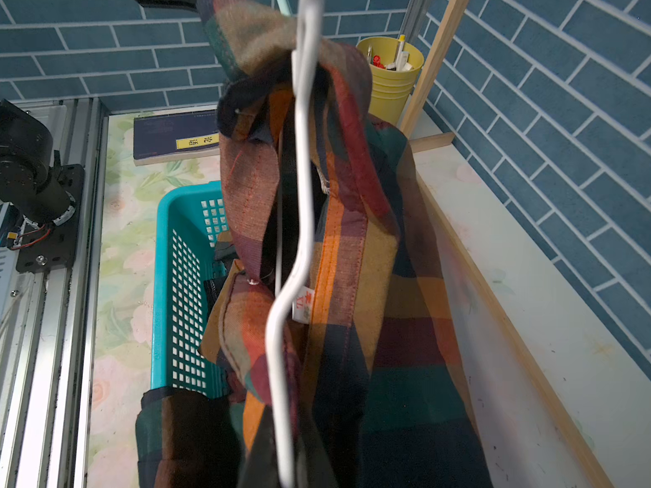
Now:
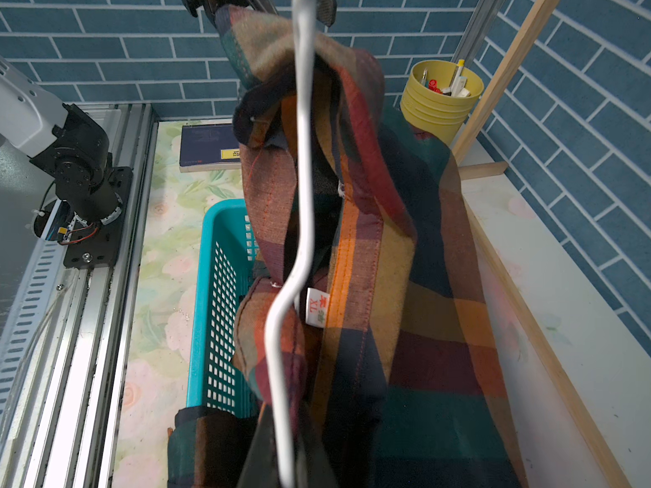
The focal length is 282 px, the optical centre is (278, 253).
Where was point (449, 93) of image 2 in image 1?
[394, 68]
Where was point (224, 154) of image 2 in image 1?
[180, 144]
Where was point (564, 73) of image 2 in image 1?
[496, 43]
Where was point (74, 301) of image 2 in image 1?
[31, 306]
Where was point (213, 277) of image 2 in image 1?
[172, 264]
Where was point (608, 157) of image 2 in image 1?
[537, 120]
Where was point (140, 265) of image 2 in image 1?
[100, 263]
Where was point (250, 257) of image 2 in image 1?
[212, 243]
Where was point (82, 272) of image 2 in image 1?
[38, 276]
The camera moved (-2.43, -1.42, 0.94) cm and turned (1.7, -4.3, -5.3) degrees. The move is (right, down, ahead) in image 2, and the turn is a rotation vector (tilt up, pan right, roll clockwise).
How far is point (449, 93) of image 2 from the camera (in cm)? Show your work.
In image 1: (394, 68)
Lens distortion: small, but non-square pixels can throw off triangulation
Depth by eye ≈ 49.3 cm
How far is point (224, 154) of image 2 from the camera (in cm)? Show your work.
In image 1: (180, 144)
Lens distortion: small, but non-square pixels can throw off triangulation
Depth by eye ≈ 56.0 cm
